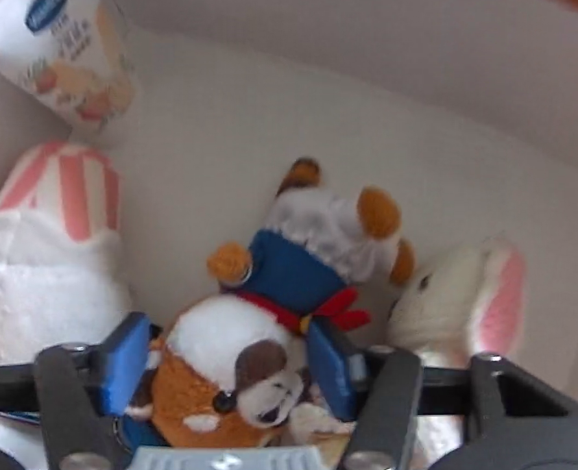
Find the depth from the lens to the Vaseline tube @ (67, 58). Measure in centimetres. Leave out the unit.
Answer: 18
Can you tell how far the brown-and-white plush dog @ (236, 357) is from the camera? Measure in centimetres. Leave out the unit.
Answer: 14
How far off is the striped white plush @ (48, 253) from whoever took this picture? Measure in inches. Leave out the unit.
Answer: 7
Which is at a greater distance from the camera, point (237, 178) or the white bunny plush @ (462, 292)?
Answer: point (237, 178)
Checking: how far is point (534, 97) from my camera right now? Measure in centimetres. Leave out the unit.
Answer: 19
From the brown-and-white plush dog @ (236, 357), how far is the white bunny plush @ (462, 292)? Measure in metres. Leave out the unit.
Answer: 0.08
